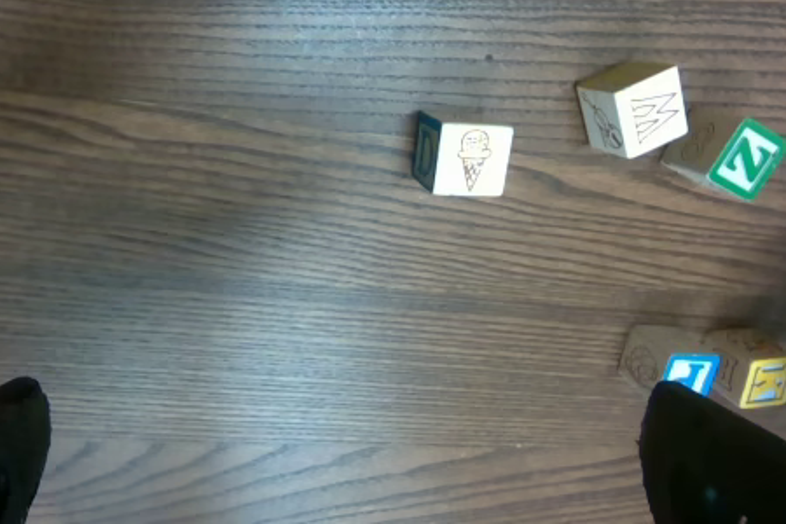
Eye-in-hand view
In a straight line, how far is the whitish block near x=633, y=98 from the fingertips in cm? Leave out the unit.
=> 19.7
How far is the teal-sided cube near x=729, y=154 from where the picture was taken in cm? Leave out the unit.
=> 24.5
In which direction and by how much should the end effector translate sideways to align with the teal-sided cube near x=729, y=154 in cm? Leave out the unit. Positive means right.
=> +17.2
